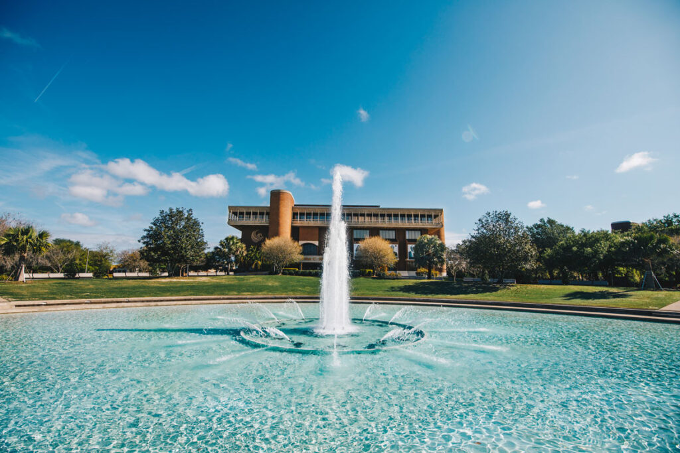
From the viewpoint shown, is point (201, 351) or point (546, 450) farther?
point (201, 351)

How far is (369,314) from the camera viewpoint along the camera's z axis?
50.3 feet

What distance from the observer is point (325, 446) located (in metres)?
4.00

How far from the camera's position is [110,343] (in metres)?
9.02

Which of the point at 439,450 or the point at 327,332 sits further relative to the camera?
the point at 327,332

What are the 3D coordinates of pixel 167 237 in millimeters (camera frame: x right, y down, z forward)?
(-20854, 1361, 37469)

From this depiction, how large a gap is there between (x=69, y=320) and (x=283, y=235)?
44251mm

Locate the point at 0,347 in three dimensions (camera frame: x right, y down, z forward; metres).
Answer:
(-9.20, 3.29, 8.41)

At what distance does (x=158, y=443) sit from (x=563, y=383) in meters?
7.18

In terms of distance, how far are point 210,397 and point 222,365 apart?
1760mm

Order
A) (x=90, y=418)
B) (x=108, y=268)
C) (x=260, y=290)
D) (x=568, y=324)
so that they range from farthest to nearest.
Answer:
(x=108, y=268), (x=260, y=290), (x=568, y=324), (x=90, y=418)

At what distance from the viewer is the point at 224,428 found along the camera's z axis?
4.44 metres

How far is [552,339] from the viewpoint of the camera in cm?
1002

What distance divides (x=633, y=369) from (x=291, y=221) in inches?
2188

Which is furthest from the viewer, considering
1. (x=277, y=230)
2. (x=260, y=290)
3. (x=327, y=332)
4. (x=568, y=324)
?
(x=277, y=230)

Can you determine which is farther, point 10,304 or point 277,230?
point 277,230

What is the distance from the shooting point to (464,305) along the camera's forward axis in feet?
60.1

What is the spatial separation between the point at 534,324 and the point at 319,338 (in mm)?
9119

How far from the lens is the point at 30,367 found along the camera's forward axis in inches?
270

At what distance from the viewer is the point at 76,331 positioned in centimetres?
1061

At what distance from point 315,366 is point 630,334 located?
440 inches

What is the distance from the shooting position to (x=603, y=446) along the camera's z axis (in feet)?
13.2

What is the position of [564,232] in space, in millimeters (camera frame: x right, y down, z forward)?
(42963, 1142, 59406)
